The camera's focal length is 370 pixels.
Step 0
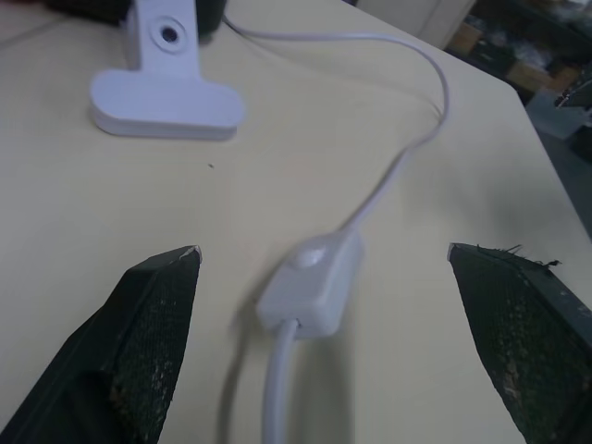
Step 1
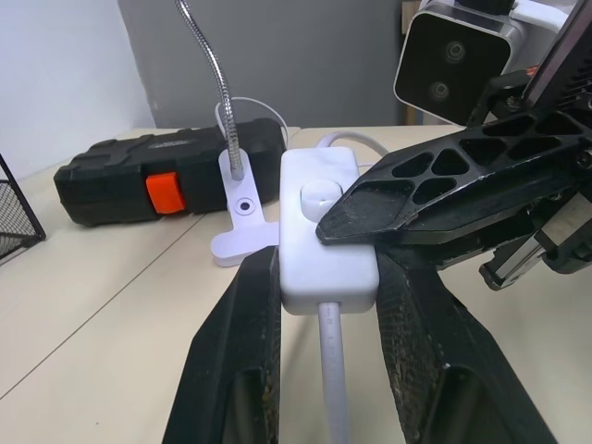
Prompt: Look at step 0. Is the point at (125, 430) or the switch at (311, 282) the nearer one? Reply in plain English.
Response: Going with the point at (125, 430).

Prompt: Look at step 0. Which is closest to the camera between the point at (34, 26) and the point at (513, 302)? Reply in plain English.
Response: The point at (513, 302) is closer to the camera.

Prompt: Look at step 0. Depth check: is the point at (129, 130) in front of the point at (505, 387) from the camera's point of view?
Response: No.

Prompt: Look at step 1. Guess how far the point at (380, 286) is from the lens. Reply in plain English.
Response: Depth: 8.5 cm.

